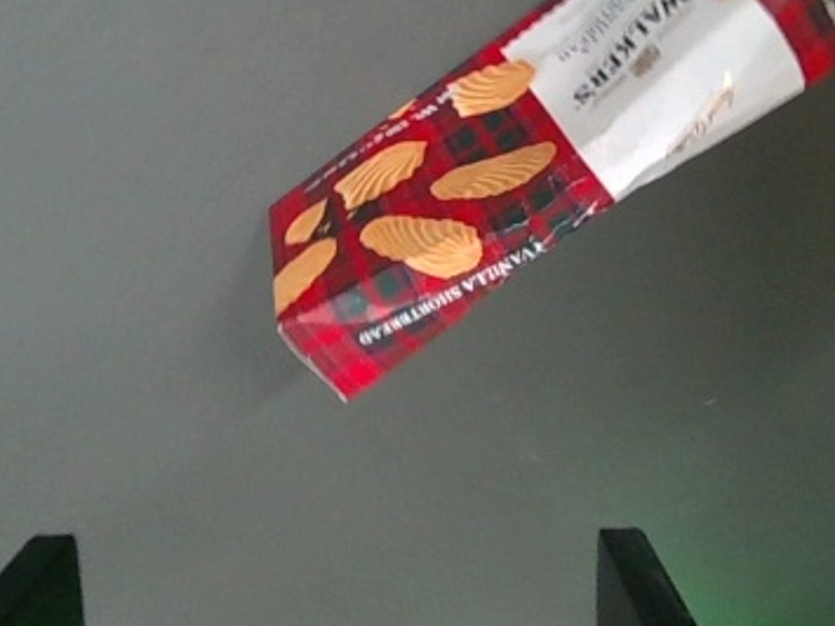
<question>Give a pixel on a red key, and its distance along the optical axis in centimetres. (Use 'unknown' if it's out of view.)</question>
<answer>unknown</answer>
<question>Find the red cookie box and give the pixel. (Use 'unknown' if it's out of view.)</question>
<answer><556, 151></answer>
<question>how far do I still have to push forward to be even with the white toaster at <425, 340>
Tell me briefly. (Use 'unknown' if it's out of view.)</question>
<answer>unknown</answer>
